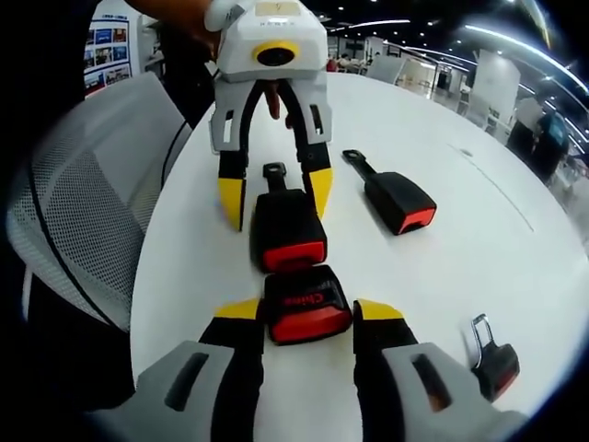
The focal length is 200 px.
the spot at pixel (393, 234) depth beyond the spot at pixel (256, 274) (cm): 2.7
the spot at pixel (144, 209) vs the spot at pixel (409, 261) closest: spot at pixel (409, 261)
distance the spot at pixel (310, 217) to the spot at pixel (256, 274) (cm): 6.3
